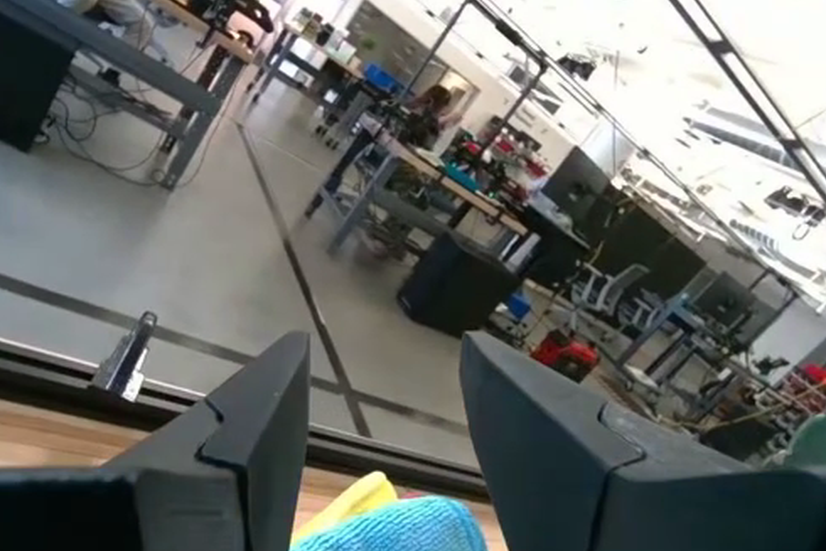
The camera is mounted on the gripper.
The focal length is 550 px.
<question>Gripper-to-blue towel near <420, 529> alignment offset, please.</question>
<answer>Move 0.8 inches right and 5.0 inches down to align with the blue towel near <420, 529>.</answer>
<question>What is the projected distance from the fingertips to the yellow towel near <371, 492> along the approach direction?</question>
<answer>3.9 inches forward.</answer>
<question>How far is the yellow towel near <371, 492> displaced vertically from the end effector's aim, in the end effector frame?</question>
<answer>That's 4.9 inches down, gripper frame.</answer>
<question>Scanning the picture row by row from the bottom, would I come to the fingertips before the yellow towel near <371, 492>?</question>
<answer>No.</answer>
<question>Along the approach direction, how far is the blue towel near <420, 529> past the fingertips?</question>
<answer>The blue towel near <420, 529>: 3.2 inches.</answer>
